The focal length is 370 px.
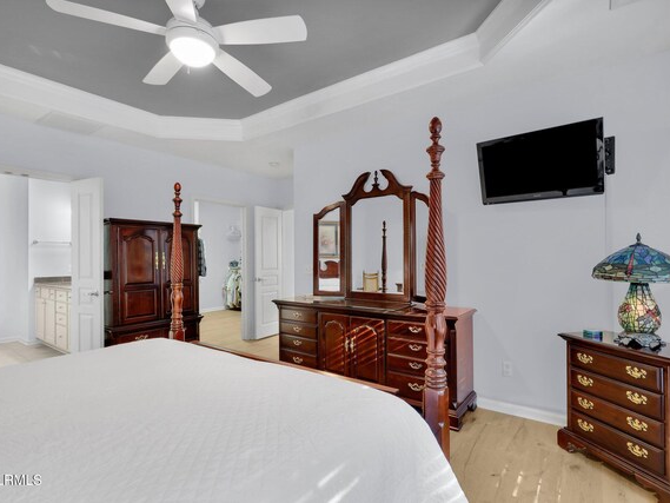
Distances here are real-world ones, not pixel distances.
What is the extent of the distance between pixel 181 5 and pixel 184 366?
164 centimetres

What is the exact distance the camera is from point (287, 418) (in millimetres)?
1105

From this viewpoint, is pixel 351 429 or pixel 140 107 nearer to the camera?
pixel 351 429

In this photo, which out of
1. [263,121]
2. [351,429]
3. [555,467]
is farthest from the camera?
[263,121]

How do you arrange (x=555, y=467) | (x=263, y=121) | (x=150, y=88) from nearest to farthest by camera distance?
1. (x=555, y=467)
2. (x=150, y=88)
3. (x=263, y=121)

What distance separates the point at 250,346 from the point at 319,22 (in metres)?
3.91

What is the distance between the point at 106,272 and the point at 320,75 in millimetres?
2759

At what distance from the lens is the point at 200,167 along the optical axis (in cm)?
478

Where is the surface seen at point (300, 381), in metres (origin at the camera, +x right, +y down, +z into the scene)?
(-0.14, 0.51, 1.45)

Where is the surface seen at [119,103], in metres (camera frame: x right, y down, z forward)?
(-2.04, -1.40, 3.40)

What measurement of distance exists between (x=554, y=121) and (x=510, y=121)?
30 cm

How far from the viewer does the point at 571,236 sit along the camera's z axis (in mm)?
2593

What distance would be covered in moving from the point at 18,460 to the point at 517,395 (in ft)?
9.67

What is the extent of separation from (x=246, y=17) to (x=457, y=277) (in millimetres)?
2414

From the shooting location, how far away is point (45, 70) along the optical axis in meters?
2.77

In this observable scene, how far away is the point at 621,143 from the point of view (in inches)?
95.1

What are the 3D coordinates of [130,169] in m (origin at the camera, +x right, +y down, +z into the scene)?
(-2.32, -0.93, 4.07)

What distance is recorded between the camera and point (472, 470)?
2.10m

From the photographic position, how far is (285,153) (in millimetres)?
4445

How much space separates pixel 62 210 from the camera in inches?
209

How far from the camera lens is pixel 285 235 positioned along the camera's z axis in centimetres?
566

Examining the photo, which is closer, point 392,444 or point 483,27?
point 392,444
